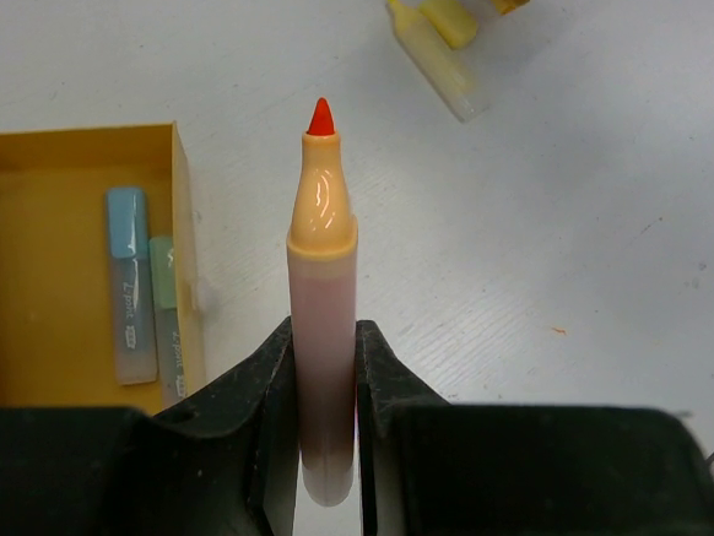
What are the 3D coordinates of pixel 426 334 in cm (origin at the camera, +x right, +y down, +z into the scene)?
(4.6, 4.4, 32.2)

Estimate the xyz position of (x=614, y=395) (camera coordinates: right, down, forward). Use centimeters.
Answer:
(18.1, 9.0, 33.9)

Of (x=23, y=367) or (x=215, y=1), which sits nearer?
(x=23, y=367)

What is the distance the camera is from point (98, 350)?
28.3 cm

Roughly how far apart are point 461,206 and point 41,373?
28.5 centimetres

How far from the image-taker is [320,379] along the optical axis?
0.107 metres

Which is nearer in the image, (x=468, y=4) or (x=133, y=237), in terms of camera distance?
(x=133, y=237)

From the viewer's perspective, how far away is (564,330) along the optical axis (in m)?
0.339

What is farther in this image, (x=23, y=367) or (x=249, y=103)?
(x=249, y=103)

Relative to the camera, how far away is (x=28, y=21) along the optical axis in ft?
0.995

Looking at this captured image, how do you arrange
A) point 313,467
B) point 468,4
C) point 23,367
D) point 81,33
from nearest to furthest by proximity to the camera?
point 313,467
point 23,367
point 81,33
point 468,4

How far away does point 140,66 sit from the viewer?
1.023ft

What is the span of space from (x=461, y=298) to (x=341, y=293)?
243 millimetres

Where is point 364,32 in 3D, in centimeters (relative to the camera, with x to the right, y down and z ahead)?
(0.6, -16.6, 34.1)

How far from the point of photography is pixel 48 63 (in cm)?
30.2

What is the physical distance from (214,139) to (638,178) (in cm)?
31.0

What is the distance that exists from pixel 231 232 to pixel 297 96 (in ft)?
0.340

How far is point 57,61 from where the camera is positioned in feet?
0.994

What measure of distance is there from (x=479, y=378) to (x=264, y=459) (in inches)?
10.80

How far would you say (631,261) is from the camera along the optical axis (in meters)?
0.354

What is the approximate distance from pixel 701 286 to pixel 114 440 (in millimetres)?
427

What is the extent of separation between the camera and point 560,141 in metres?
0.357

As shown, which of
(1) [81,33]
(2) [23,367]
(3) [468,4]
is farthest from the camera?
(3) [468,4]
